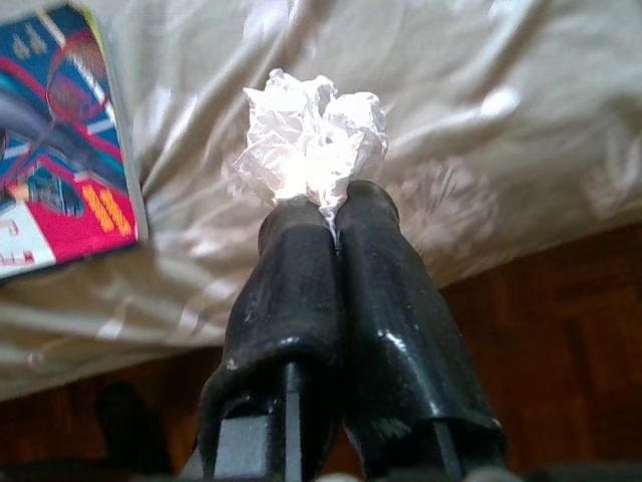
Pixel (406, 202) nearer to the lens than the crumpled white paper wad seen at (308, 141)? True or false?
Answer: false
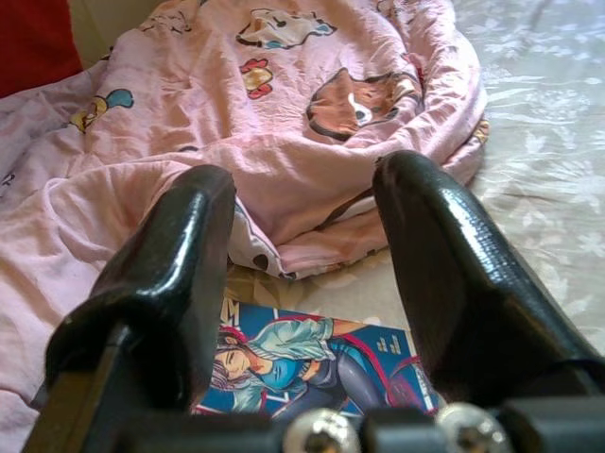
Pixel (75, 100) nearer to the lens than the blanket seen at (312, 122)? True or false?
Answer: false
